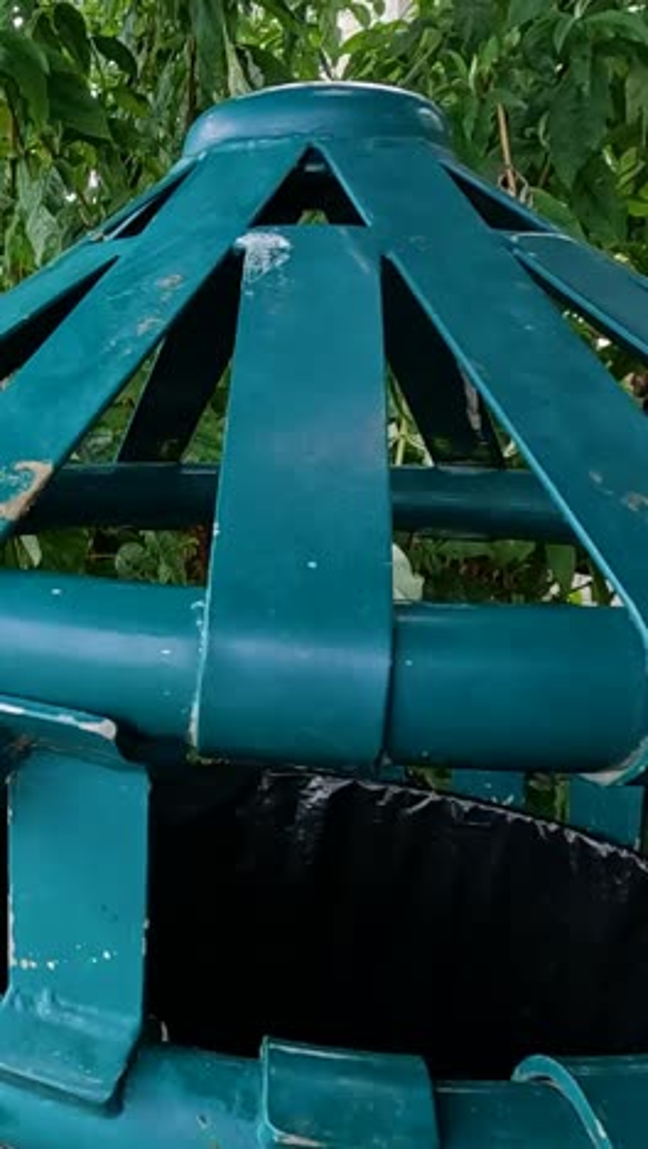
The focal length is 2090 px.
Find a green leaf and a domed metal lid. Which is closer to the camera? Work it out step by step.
Green leaf: at (575, 126), depth ≈ 199.1 cm
Domed metal lid: at (317, 116), depth ≈ 115.5 cm
Comparison: 115.5 < 199.1
Closer: domed metal lid
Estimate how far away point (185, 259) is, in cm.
108.3
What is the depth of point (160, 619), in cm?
95.8
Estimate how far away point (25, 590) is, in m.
0.991
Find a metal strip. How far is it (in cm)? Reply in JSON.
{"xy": [300, 511], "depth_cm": 96.3}
